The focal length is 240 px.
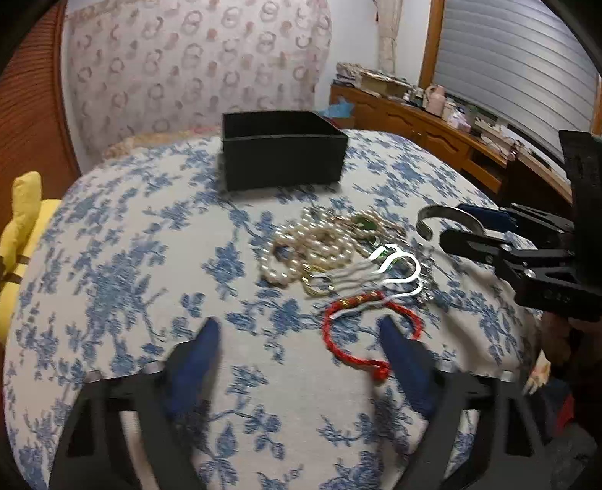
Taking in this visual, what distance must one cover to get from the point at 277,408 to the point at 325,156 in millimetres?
224

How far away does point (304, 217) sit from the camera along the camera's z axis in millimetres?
207

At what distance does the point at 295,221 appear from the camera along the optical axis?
0.206 metres

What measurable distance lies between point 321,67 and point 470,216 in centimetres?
228.1

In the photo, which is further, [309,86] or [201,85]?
[309,86]

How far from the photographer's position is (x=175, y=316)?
0.422 ft

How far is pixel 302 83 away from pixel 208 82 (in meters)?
0.840

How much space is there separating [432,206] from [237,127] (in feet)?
0.863

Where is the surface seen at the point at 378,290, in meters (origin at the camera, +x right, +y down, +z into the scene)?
(0.055, 0.032, 0.159)

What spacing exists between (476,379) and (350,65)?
249.7cm

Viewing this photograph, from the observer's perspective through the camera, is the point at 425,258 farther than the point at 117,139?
No

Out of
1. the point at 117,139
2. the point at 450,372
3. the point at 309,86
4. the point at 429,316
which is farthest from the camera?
the point at 309,86

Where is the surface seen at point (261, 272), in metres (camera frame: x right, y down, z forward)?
(-0.027, 0.019, 0.161)

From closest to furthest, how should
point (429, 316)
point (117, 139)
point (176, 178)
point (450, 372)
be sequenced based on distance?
point (450, 372) < point (429, 316) < point (176, 178) < point (117, 139)

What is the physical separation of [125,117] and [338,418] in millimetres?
2265

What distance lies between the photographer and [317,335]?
0.132m

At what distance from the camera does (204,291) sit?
5.71 inches

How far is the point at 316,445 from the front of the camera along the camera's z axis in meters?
0.085

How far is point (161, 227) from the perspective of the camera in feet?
0.609

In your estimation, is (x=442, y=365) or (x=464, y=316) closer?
(x=442, y=365)

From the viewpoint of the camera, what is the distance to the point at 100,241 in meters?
0.166

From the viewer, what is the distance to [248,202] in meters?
0.221

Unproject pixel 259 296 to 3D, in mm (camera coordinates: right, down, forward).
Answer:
(-27, 33, 148)
